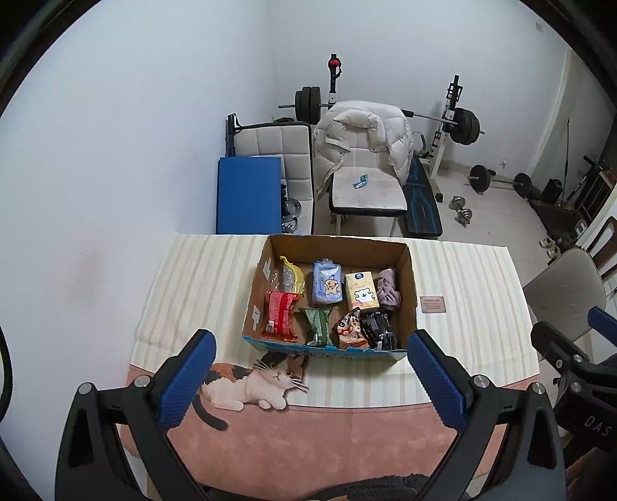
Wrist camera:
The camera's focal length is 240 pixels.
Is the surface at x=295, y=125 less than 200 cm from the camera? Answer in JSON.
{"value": true}
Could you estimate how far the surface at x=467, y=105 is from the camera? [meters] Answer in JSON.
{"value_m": 1.461}
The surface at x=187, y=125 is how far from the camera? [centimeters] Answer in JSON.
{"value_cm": 65.8}
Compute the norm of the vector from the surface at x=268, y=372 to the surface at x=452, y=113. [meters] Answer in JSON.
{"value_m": 2.095}
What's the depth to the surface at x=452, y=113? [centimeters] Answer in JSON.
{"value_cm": 136.6}
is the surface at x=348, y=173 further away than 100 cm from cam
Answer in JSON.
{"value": true}
